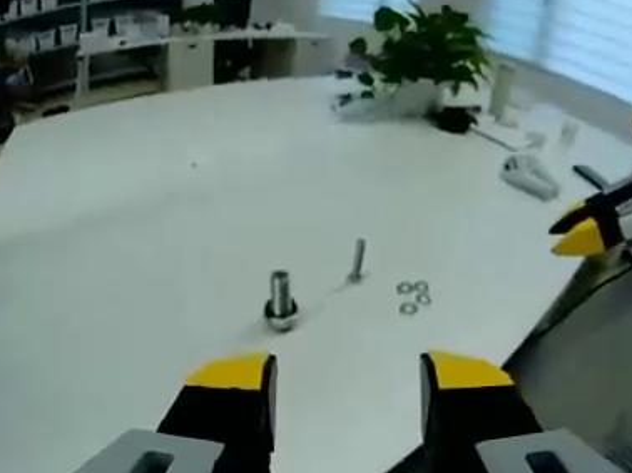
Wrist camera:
How far is the point at (495, 161) away from the point at (520, 335) in mm? Answer in JSON. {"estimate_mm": 569}
Is the point at (520, 335) nearer to the camera than the point at (442, 259), or the other way round? Answer in JSON. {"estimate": "point at (520, 335)"}
I want to know how far the point at (495, 161) is from the camera. Report lengths in mm. Answer in JSON. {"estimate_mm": 791}
Give the depth of the point at (300, 343) relative to the camera. Report lengths in mm. Answer in JSON. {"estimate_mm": 352}
Camera distance of the point at (554, 365) in mm? Answer in JSON. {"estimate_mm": 320}
